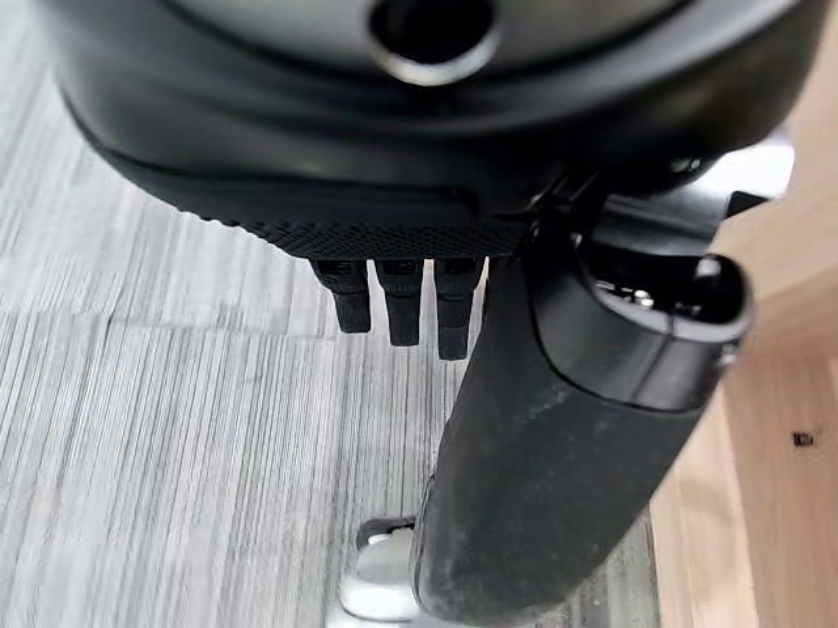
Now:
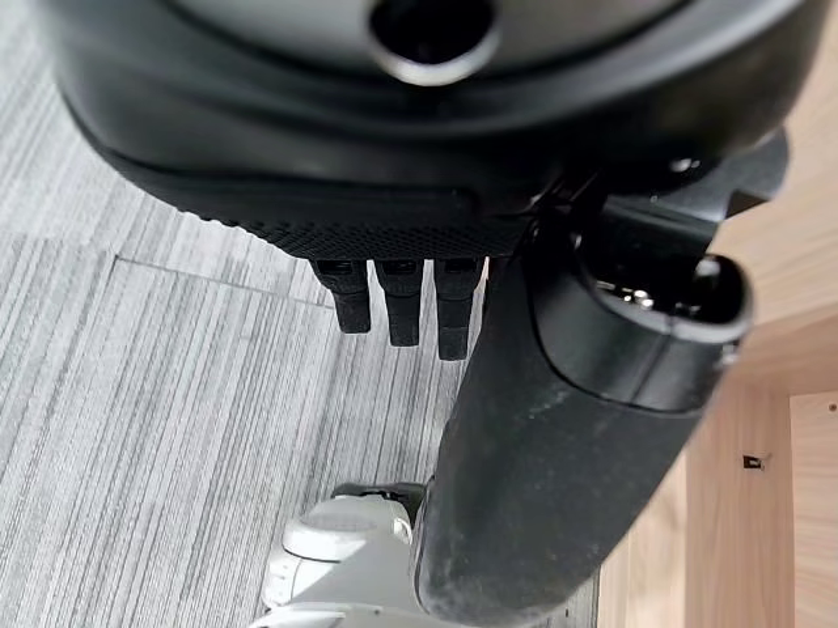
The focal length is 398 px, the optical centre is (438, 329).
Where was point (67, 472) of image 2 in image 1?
[83, 543]
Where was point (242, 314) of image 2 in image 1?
[243, 357]
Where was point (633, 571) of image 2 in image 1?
[692, 574]
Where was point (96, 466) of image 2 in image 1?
[112, 533]
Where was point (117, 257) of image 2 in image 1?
[110, 319]
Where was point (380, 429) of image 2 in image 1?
[399, 457]
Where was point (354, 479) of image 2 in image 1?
[379, 514]
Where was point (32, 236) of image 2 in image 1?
[24, 311]
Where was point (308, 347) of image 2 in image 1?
[314, 381]
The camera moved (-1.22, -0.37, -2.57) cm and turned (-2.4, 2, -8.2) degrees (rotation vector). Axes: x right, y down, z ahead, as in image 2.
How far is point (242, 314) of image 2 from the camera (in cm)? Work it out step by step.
In image 1: (243, 357)
Lens distortion: small
With the camera's turn undone = (243, 357) rotated by (2.4, -2, 8.2) degrees = (225, 311)
Shift in x = 225 - 242 = -17 px
Pixels from centre = 225 - 438 = -213 px
Depth = (focal length * move right - pixels from centre * move ahead) / shift = (398 * (-1.22) - (-213) * (-2.57)) / (-17) = (-485.56 - 547.41) / (-17) = -1032.97 / (-17) = 60.8 cm
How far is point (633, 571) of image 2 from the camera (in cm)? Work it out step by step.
In image 1: (692, 574)
Lens distortion: small
With the camera's turn undone = (692, 574) rotated by (2.4, -2, 8.2) degrees = (632, 578)
Shift in y = 578 - 571 = 7 px, too small to triangulate
Depth: about 60.3 cm
